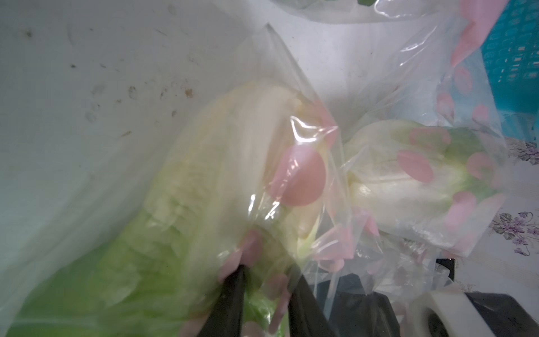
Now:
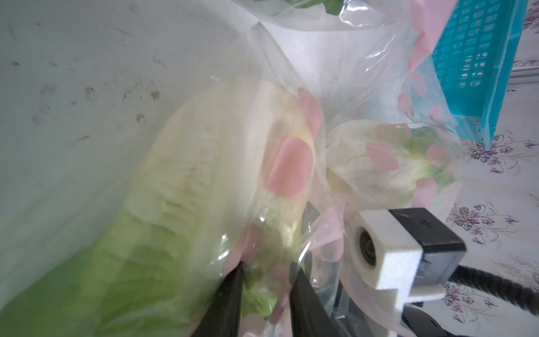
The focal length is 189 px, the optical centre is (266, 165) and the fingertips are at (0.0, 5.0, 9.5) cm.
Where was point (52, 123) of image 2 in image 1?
[100, 120]
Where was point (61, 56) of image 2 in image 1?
[109, 58]
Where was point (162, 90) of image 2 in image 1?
[195, 88]
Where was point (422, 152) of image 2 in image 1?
[462, 160]
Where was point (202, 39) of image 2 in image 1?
[233, 36]
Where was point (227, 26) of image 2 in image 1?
[254, 23]
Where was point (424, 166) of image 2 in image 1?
[462, 176]
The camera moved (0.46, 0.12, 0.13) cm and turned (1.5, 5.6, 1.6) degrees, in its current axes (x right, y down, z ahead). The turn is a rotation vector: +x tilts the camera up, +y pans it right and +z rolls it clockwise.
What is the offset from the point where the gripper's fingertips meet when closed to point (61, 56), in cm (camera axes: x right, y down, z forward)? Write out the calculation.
Same point in image 1: (109, 58)
Lens distortion: small, but non-square pixels can throw off triangulation
Estimated depth ≈ 8.0 cm
Right of the camera ≈ -8.7 cm
Down from the camera ≈ -4.3 cm
Offset = (right, down, depth) - fingertips = (-8.7, -4.3, 8.0) - (0.0, 5.0, 9.5) = (-8.7, -9.3, -1.5) cm
Is that point where the fingertips would close? no
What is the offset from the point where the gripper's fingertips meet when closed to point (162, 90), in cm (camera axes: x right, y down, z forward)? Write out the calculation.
Same point in image 1: (195, 88)
Lens distortion: small
With the camera's turn undone = (195, 88) rotated by (-1.5, -5.6, -1.6) degrees = (172, 93)
Shift in x = 172 - 162 = 10 px
Pixels from centre = 172 - 266 = -94 px
Depth = (focal length · move right - pixels from centre · move ahead) / shift = (189 · 0.46 - (-94) · 0.13) / 10 = (86.94 - (-12.22)) / 10 = 99.16 / 10 = 9.9 cm
Right of the camera ≈ -5.4 cm
Down from the camera ≈ -3.7 cm
Offset = (right, down, depth) - fingertips = (-5.4, -3.7, 9.9) - (0.0, 5.0, 9.5) = (-5.4, -8.7, 0.4) cm
Is that point where the fingertips would close? no
